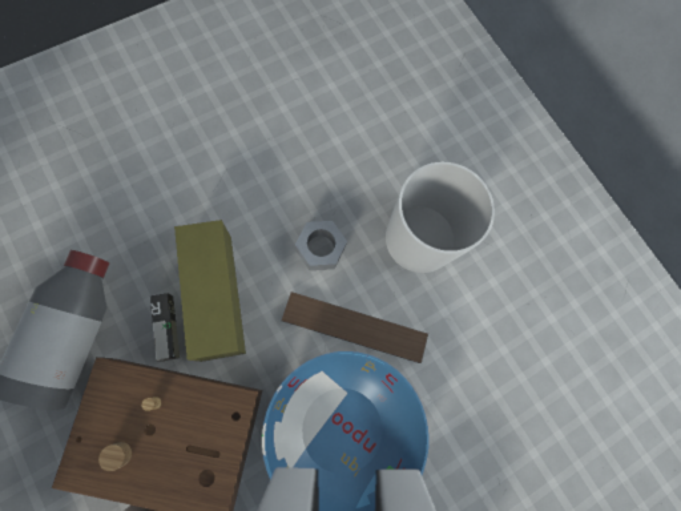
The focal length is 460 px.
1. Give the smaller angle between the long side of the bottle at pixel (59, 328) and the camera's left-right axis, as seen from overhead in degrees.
75 deg
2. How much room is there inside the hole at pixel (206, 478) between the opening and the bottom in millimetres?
4 mm
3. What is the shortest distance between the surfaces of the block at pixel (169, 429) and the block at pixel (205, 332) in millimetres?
12 mm
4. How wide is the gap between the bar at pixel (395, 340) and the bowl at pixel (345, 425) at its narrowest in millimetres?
20 mm
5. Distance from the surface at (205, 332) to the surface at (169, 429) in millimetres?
73 mm
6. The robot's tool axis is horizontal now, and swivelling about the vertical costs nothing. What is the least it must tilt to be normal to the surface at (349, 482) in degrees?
58 deg
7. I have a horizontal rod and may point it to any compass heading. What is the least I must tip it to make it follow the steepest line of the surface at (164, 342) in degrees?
0 deg
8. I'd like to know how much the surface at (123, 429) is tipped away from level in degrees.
0 deg
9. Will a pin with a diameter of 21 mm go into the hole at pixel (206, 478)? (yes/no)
No
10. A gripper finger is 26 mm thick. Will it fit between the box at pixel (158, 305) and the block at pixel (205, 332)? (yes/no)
No
